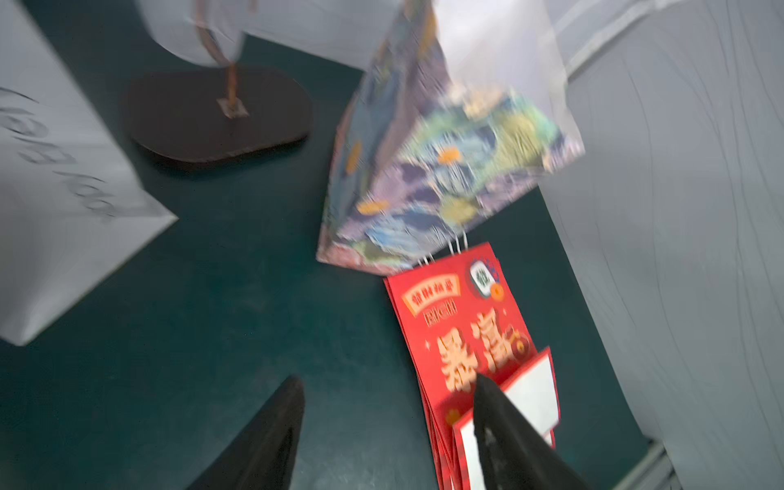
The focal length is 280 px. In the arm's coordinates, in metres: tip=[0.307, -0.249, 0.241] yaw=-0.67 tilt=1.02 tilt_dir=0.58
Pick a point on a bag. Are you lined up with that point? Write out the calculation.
Bag: at (80, 215)
Going straight down, the gripper lands at: (286, 388)
Gap right in the picture ≈ -0.177 m
Gap up in the picture ≈ 0.111 m
Picture right, in the arm's axes = (cos(yaw), sin(yaw)) = (cos(-0.67), sin(-0.67)) = (0.784, -0.621)
Picture up, in the arm's axes = (-sin(yaw), cos(yaw)) = (0.621, 0.784)
Move = gap right · picture right + gap up · picture up = -0.177 · (0.784, -0.621) + 0.111 · (0.621, 0.784) = (-0.070, 0.197) m
Target = tip + move = (0.307, -0.249) + (-0.070, 0.197) = (0.237, -0.052) m
Length of the move = √((-0.070)² + 0.197²) = 0.209 m
Lined up (within 0.02 m)? 0.209 ≥ 0.02, so no
